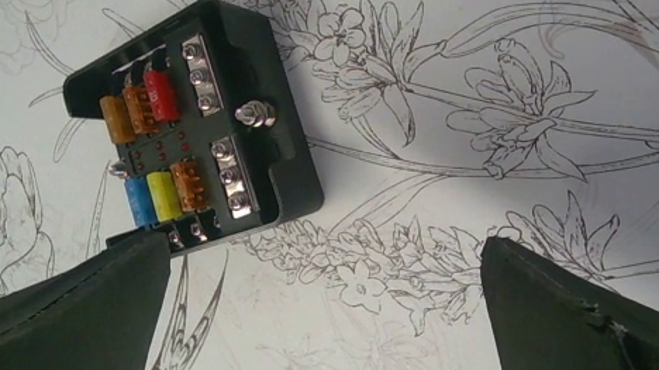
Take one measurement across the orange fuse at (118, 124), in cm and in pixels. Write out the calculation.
True size ~ 1.9 cm
Edge pixels: (109, 96), (125, 143)
Apparent size = sqrt((125 - 109)**2 + (143 - 96)**2) = 50 px
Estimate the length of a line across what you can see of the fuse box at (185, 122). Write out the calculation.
True size ~ 8.4 cm
Edge pixels: (157, 26), (221, 239)
Apparent size = sqrt((221 - 157)**2 + (239 - 26)**2) = 222 px
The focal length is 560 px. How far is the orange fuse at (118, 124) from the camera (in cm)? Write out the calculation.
Depth = focal length * true size / apparent size = 560 * 1.9 / 50 = 21.3 cm
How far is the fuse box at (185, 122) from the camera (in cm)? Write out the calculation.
Depth = focal length * true size / apparent size = 560 * 8.4 / 222 = 21.2 cm
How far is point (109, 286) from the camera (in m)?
0.109
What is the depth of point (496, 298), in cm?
13.9
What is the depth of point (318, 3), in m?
0.213
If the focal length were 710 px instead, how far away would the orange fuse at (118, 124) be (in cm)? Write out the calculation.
Depth = focal length * true size / apparent size = 710 * 1.9 / 50 = 27.0 cm
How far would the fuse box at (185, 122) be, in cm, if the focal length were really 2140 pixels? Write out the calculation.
Depth = focal length * true size / apparent size = 2140 * 8.4 / 222 = 81.0 cm
